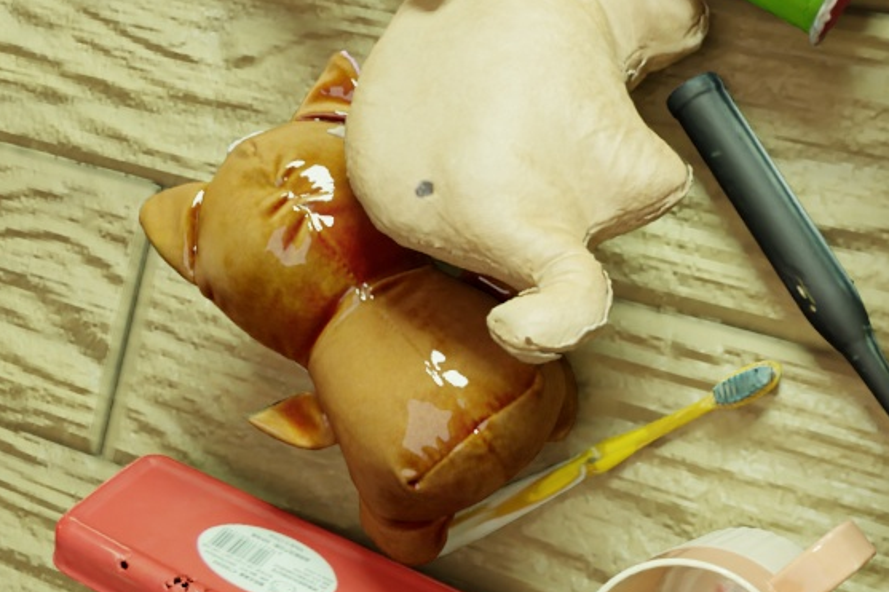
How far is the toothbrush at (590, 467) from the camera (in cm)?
63.0
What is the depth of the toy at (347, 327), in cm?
62.8
